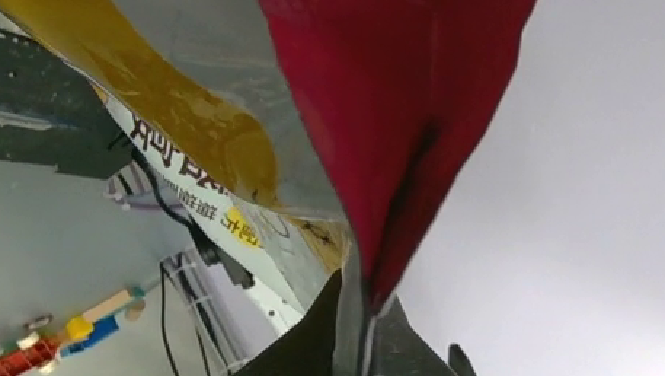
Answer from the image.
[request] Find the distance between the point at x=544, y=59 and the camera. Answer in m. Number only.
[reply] 0.801
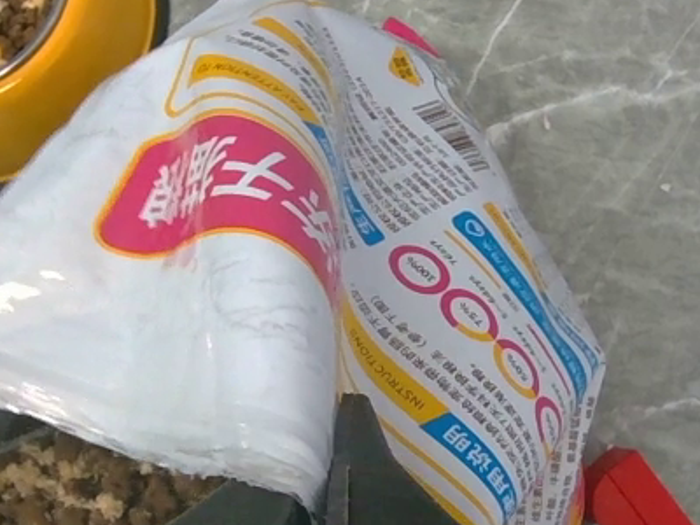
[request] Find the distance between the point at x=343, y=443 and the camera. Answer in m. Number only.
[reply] 0.113
